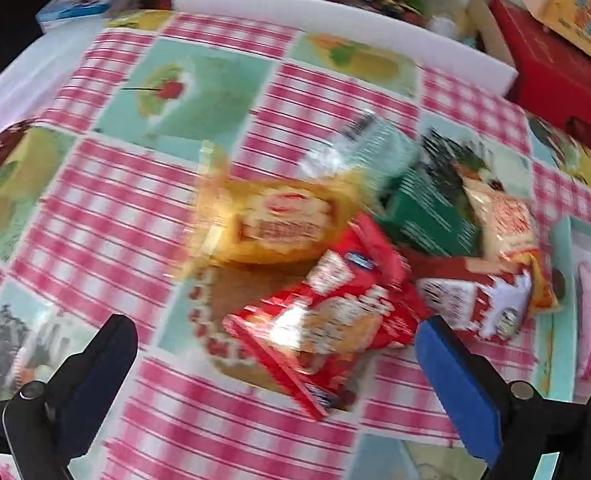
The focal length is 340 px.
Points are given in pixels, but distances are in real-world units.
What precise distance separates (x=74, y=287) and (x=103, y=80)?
0.185m

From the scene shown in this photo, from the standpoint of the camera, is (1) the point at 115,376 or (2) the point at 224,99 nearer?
(1) the point at 115,376

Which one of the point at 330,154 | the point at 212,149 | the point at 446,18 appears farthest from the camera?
the point at 446,18

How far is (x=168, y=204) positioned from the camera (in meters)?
0.212

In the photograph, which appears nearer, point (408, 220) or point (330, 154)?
point (408, 220)

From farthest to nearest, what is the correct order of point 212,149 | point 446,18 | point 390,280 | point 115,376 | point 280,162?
point 446,18, point 280,162, point 212,149, point 390,280, point 115,376

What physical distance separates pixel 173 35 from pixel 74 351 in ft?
0.920

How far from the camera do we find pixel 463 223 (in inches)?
7.98

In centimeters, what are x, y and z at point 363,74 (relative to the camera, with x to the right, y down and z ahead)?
(6.1, -14.4, 27.2)

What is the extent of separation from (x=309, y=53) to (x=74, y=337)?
289 millimetres

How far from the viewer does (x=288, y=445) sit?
160 millimetres

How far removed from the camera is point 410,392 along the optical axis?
18.0cm

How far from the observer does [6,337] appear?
0.520 feet

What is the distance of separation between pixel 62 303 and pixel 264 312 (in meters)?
0.129

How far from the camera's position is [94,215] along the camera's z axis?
0.663 ft

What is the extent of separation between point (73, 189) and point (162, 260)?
3.70 inches

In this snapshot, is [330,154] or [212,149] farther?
[330,154]

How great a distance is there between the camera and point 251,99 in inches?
9.87

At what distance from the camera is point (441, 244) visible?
7.37 inches

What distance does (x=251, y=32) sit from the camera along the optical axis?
0.276 m

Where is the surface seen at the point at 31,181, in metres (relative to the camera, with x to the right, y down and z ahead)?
(-0.206, -0.043, 0.206)

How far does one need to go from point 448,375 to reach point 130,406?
161 millimetres

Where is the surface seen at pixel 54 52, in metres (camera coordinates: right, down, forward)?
(-0.275, -0.213, 0.275)
